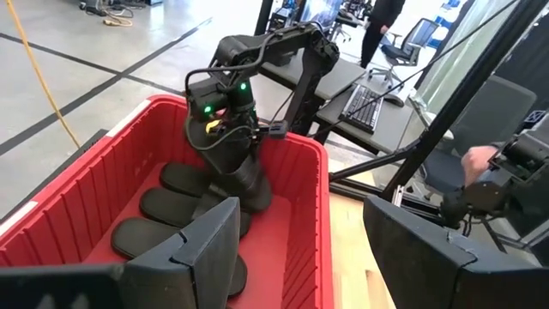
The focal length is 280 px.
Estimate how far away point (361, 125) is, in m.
1.144
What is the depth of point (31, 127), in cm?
192.9
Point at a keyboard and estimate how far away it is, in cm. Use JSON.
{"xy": [363, 119], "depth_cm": 117.3}
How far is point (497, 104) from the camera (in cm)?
187.2
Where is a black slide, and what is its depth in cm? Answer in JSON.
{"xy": [140, 233], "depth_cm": 55.3}
